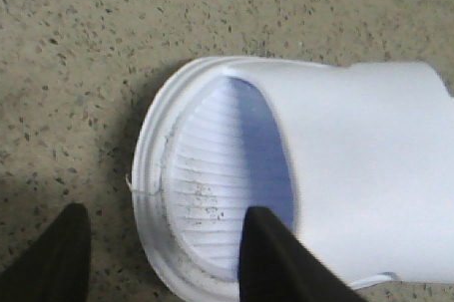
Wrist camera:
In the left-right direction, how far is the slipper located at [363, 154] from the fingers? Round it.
Right 7 centimetres.
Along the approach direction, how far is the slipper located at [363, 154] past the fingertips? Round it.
6 centimetres.
